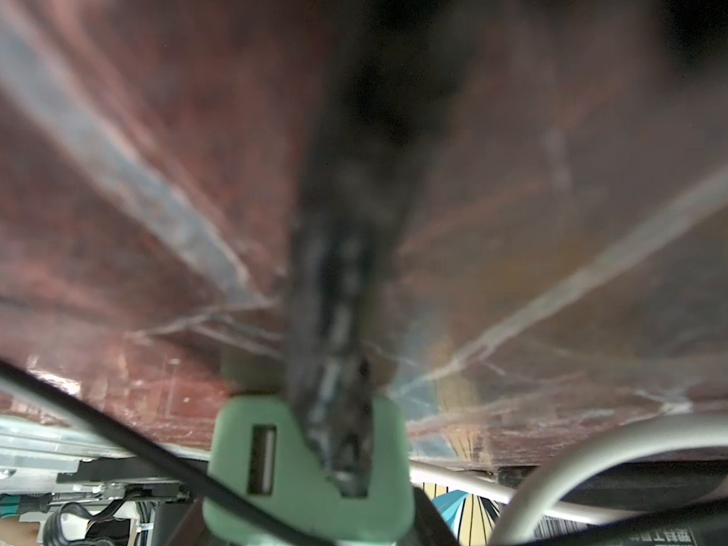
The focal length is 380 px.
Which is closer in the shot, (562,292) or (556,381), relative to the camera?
(562,292)

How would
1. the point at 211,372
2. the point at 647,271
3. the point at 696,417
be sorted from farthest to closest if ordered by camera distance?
the point at 696,417 → the point at 211,372 → the point at 647,271

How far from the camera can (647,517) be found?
8.1 centimetres

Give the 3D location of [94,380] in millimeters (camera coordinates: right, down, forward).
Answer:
(-52, 19, 67)

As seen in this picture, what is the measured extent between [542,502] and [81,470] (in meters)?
0.20

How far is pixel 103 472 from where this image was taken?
0.17m

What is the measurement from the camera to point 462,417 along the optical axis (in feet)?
0.38

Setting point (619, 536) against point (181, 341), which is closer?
point (181, 341)

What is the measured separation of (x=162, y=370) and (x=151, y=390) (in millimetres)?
16

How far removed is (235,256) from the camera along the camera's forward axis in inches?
1.39

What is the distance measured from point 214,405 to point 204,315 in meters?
0.06

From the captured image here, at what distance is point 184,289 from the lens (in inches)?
1.57

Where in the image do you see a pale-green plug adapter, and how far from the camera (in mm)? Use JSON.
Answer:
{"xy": [307, 481], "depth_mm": 73}

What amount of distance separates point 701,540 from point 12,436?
40.0 centimetres

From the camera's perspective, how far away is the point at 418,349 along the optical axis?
6.2cm

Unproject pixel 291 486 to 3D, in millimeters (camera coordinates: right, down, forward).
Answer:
(-14, 38, 72)

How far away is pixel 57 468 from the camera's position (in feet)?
0.55

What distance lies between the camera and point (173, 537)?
6.8 cm
